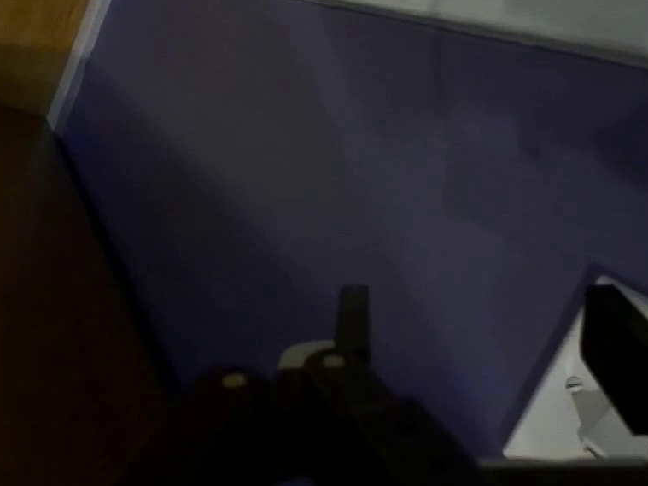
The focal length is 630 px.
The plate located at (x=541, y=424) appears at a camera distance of 217 mm.
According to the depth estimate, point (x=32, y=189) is 768 mm from the camera.
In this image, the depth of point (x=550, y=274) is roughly 235 mm.
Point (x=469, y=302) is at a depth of 265 mm.
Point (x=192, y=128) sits 598 mm from the camera.
